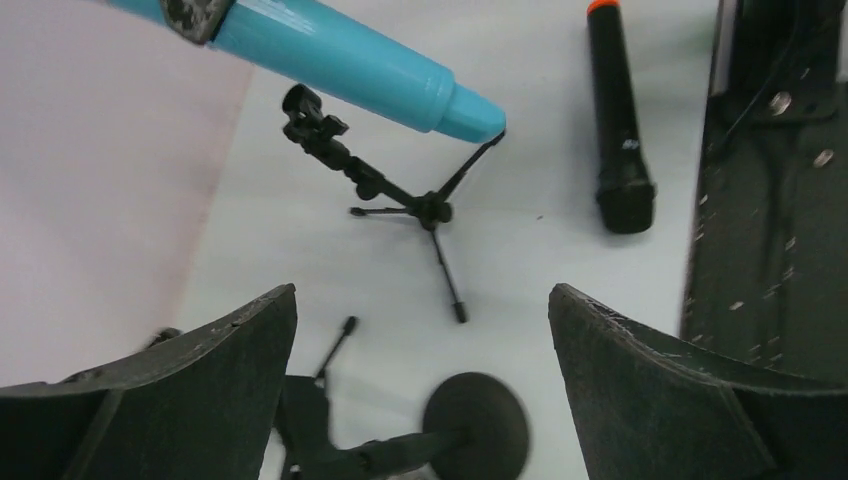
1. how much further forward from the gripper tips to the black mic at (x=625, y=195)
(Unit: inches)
7.0
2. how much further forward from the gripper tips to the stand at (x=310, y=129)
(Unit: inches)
7.7
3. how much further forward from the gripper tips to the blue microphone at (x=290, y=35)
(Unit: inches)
3.3
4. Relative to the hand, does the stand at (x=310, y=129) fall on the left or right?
left
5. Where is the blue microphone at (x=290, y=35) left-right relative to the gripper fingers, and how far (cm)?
5.0 to the left
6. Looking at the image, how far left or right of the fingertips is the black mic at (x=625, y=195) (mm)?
168 to the right
